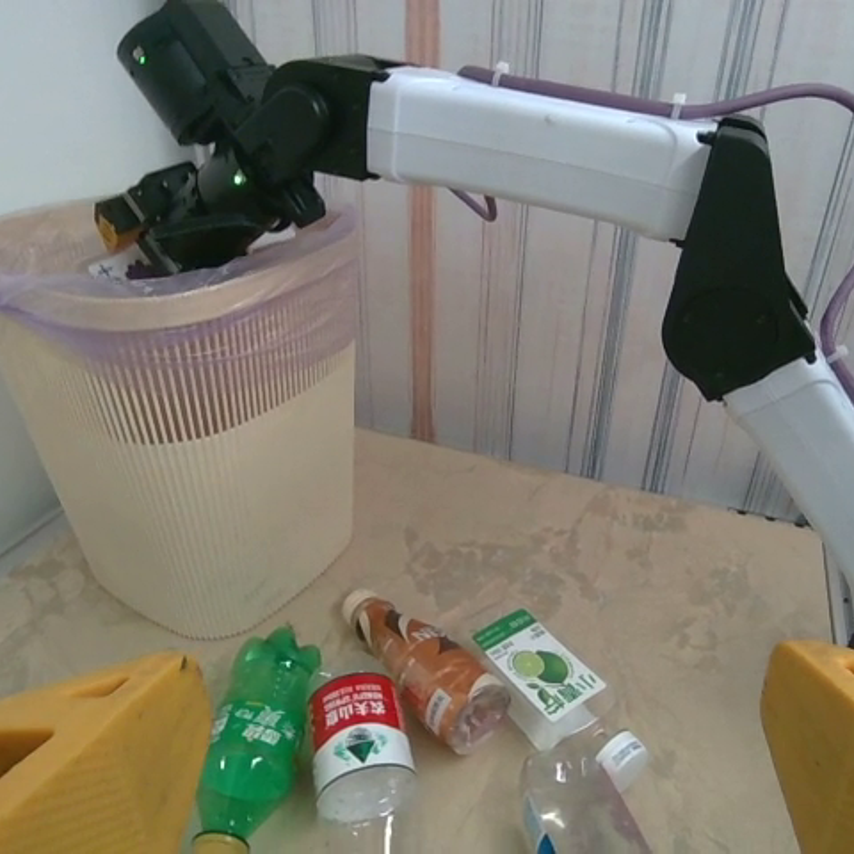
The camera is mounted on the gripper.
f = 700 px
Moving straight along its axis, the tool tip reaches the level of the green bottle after 23.7 cm.
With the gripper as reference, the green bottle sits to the left.
